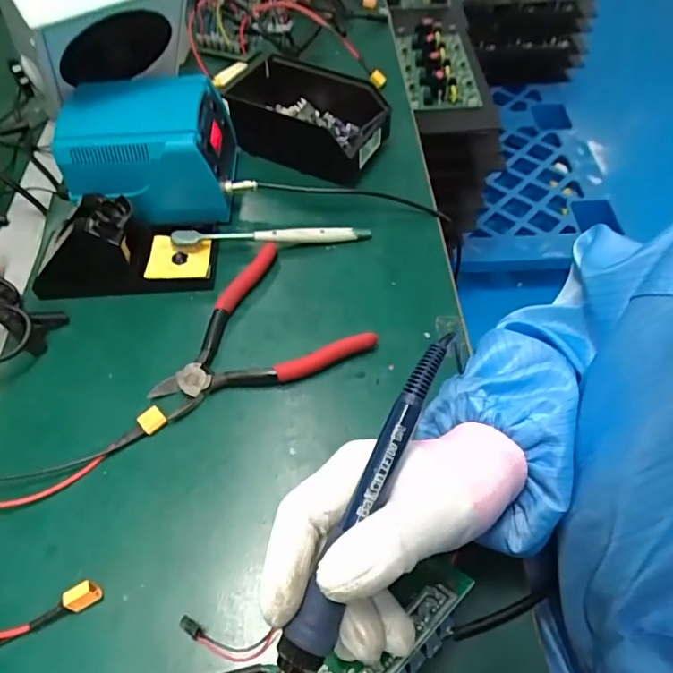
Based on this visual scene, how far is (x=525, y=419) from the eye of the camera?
267 millimetres

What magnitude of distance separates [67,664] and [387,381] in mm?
281

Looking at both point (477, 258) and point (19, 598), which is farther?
point (477, 258)

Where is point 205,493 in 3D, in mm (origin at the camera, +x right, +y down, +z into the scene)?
(-93, 111, 374)

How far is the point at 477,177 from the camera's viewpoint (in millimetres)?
1128

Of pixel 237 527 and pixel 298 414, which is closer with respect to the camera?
pixel 237 527

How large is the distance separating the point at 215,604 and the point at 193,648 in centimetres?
2.6

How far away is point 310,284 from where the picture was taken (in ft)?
1.581

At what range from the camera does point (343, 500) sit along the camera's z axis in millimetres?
231

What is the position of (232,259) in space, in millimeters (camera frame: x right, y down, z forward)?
(-101, -74, 509)

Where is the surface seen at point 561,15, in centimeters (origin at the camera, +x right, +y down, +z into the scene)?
(82.5, -117.7, 193.6)

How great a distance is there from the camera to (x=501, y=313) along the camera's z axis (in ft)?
5.193

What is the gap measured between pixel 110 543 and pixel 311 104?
19.67 inches

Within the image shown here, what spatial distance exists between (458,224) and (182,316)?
2.846ft

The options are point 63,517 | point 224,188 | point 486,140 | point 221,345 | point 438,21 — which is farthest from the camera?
point 438,21

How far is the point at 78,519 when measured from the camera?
0.367 m

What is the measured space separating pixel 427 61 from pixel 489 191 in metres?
0.523

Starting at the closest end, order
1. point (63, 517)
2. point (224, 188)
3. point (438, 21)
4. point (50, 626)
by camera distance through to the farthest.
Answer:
point (50, 626)
point (63, 517)
point (224, 188)
point (438, 21)

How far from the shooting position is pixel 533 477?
0.873 ft

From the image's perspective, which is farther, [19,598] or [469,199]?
[469,199]

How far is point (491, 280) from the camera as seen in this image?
4.795ft

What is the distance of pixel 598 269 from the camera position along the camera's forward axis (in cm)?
31.3

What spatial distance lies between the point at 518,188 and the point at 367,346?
52.92 inches
